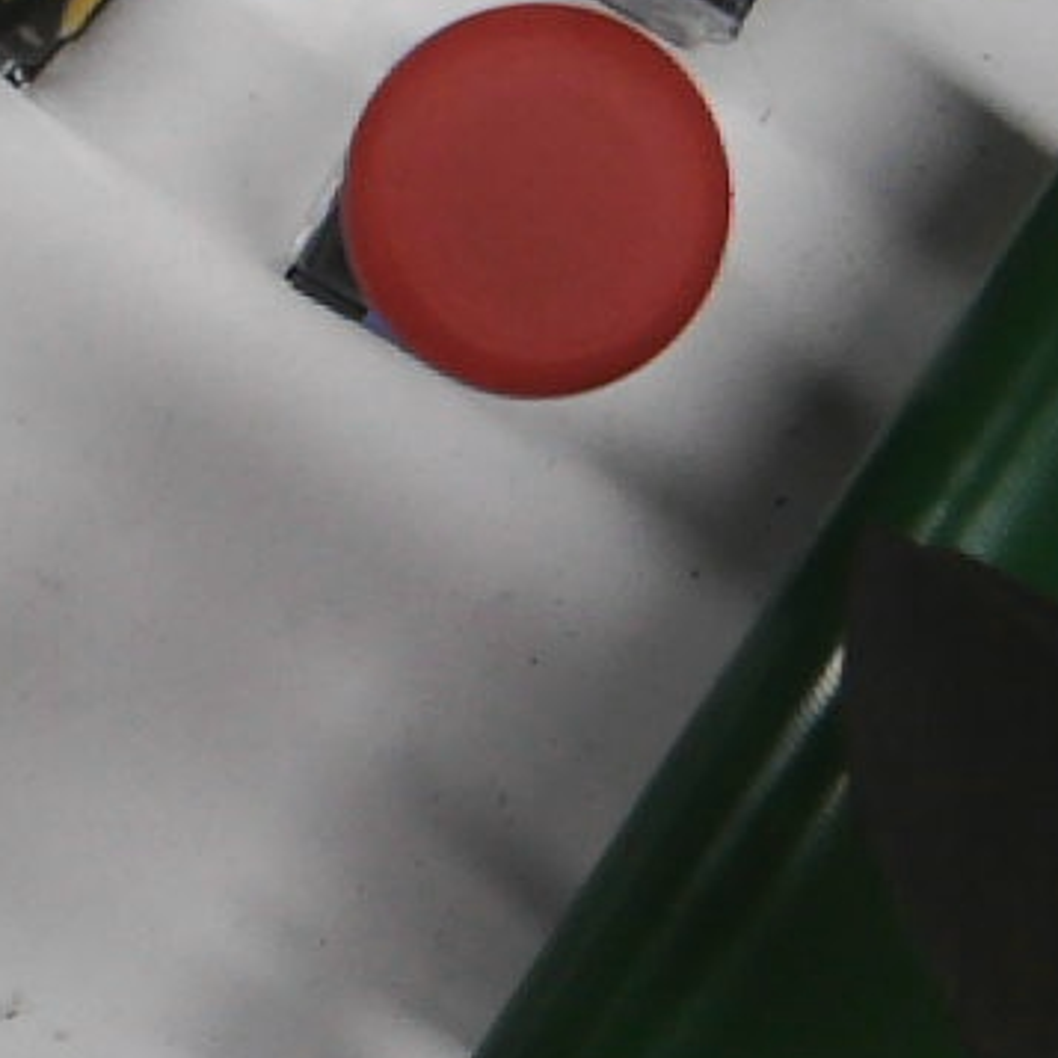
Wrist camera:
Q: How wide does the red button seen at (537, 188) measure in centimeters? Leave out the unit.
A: 3.7
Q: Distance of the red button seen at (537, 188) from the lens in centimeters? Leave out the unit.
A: 14.0
